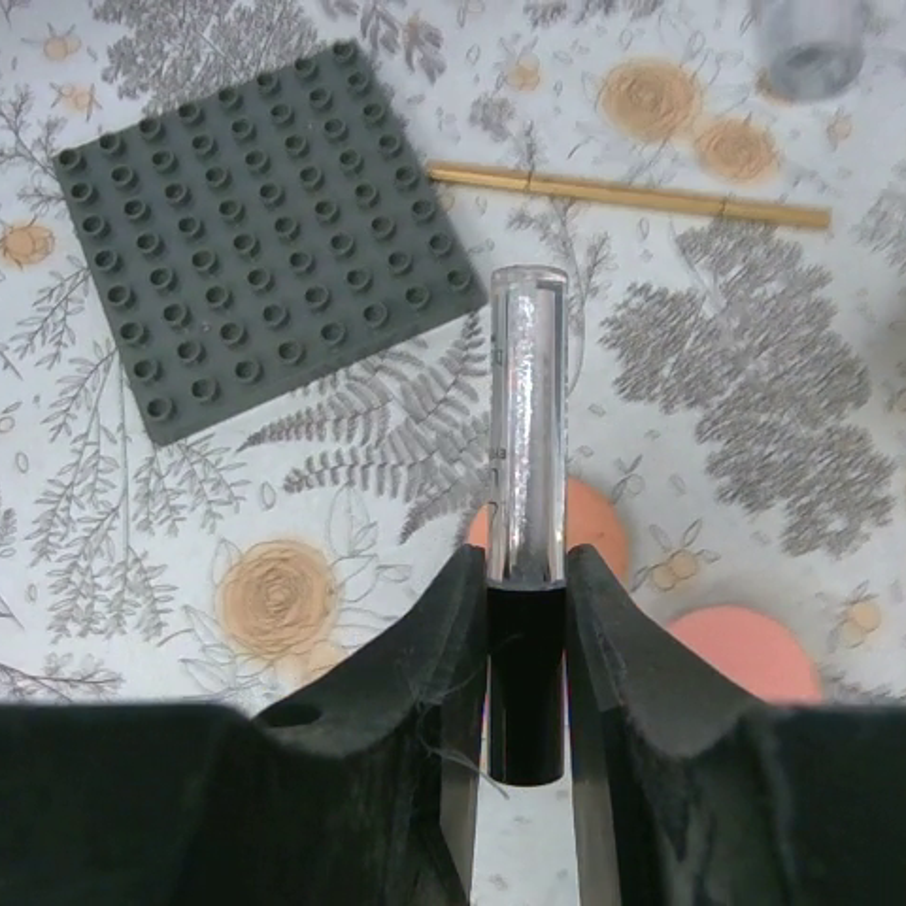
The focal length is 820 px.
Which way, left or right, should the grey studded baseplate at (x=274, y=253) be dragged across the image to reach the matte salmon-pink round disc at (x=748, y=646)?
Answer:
right
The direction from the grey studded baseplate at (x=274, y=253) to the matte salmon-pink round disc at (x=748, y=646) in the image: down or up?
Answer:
down
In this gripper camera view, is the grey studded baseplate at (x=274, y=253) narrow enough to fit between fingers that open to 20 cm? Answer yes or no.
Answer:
yes
